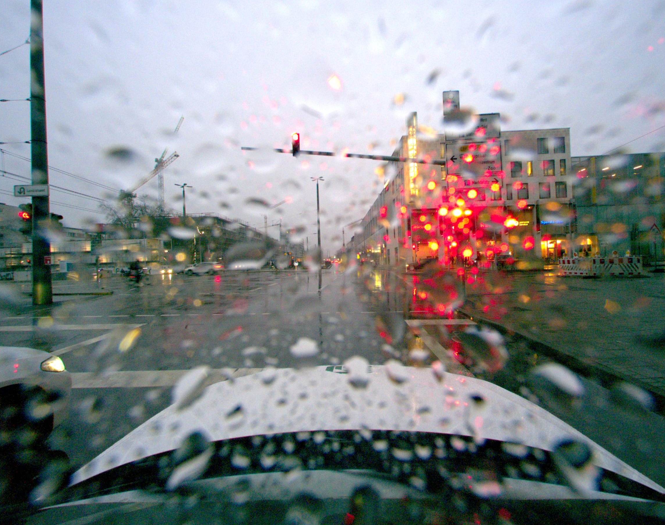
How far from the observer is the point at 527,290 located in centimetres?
1051

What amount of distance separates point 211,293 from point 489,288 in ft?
41.2

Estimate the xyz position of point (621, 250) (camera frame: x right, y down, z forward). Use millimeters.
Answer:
(15107, -639, 14012)

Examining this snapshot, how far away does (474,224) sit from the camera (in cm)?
4329

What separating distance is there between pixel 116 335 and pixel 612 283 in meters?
20.8

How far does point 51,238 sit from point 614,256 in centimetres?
2528

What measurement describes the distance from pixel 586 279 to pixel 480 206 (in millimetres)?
33806

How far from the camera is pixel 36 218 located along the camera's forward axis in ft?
35.0

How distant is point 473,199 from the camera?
4355 centimetres

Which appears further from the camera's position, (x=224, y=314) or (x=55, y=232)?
(x=55, y=232)

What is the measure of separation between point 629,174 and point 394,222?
3938 centimetres

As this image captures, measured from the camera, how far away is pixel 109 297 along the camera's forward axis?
12425mm

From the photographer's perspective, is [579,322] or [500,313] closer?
[579,322]

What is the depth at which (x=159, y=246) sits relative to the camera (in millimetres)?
73699

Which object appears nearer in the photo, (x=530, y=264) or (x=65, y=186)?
(x=65, y=186)

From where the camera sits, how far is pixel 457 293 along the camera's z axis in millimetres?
10863

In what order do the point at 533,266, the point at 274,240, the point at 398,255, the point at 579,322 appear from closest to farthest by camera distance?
the point at 579,322 → the point at 533,266 → the point at 274,240 → the point at 398,255

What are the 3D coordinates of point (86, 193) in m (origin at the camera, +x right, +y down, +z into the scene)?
(-9.37, -2.60, 11.24)

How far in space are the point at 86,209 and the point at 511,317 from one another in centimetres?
1484

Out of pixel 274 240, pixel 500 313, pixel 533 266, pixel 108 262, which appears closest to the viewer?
pixel 500 313

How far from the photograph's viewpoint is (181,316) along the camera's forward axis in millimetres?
8021

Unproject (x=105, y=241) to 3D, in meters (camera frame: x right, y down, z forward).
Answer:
(-53.10, -4.91, 69.00)

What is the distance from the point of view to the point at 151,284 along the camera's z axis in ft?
63.5
